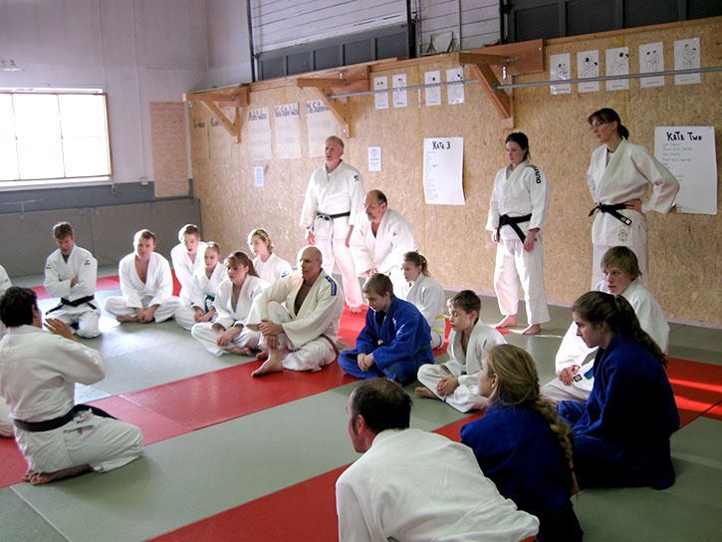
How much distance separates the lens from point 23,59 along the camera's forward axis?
11.0 metres

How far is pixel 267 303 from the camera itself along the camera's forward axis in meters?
6.07

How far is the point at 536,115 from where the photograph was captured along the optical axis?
297 inches

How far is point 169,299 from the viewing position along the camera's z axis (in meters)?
7.82

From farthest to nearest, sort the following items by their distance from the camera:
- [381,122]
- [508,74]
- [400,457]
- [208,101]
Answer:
[208,101]
[381,122]
[508,74]
[400,457]

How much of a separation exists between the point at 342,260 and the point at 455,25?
2.87m

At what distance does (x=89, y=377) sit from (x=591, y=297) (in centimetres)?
256

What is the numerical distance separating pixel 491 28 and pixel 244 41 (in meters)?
5.07

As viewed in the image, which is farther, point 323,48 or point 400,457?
point 323,48

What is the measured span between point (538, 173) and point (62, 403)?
428 centimetres

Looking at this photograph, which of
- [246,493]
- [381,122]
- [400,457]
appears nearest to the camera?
[400,457]

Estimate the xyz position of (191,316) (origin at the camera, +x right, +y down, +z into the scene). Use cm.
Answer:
(-165, 44, 743)

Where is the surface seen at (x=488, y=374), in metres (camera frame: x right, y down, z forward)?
(0.48, 0.39, 2.87)

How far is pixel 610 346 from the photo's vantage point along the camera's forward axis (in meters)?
3.50

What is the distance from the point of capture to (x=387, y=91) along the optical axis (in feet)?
28.8

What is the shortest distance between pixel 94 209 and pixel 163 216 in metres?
1.12

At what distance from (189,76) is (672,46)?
8.31m

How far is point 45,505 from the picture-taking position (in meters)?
3.77

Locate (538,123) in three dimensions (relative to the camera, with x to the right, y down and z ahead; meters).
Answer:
(1.76, -1.46, 7.54)

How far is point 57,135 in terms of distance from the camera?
1145 cm

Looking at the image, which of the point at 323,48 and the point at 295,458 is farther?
the point at 323,48

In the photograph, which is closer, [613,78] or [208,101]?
[613,78]

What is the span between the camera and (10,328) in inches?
155
